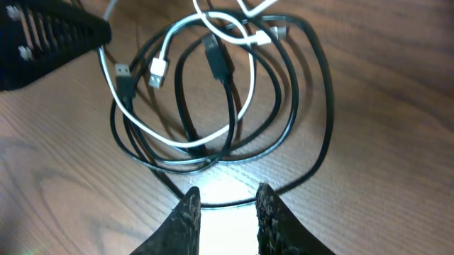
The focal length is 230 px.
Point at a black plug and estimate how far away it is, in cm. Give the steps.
Location: (218, 57)
Endpoints: (210, 34), (226, 80)
Size in the image = sqrt((226 - 210)^2 + (80 - 34)^2) = 49 px
Real size: about 4.3 cm
Depth = focal length * real size / size in the image = 230 * 4.3 / 49 = 20.2 cm
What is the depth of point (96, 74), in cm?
25.5
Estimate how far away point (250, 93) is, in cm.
18.8
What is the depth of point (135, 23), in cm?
23.4
